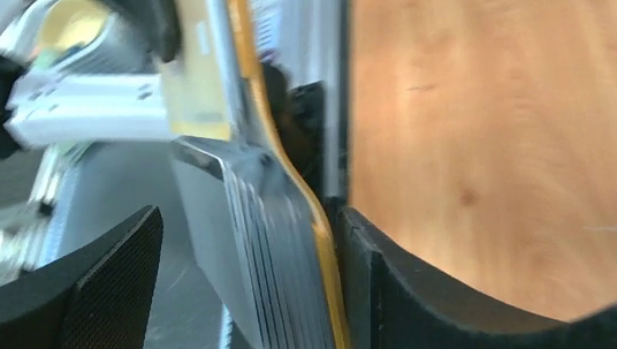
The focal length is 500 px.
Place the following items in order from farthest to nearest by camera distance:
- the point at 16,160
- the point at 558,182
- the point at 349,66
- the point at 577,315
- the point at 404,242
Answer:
the point at 16,160 → the point at 349,66 → the point at 404,242 → the point at 558,182 → the point at 577,315

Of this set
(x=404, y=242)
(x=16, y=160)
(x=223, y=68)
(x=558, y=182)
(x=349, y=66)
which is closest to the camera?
(x=223, y=68)

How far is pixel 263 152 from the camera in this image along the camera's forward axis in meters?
0.118

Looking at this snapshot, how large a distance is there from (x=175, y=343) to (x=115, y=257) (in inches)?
18.83

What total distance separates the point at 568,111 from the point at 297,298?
1.328 feet

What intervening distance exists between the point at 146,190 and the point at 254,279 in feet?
1.986

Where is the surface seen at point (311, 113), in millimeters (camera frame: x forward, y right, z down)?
(577, 2, -71)

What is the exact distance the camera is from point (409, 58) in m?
0.549

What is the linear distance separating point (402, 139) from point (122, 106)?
0.901 ft

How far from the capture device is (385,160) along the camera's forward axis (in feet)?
1.671

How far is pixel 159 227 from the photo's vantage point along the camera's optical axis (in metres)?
0.150

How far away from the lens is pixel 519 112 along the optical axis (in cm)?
46.2

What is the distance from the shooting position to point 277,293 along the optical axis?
0.115 meters

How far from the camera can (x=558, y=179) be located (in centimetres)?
42.1

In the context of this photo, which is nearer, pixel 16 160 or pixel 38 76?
pixel 38 76

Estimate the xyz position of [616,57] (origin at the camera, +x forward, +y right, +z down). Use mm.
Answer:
(439, 263, -101)

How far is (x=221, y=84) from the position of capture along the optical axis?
0.118 meters

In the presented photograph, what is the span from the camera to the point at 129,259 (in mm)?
115

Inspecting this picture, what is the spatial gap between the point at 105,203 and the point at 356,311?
667 mm

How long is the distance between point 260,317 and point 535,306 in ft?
1.108

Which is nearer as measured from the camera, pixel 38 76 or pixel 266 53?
pixel 38 76

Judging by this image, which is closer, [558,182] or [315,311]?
[315,311]

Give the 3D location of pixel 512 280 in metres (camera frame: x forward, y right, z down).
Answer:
(0.406, 0.160, 0.083)
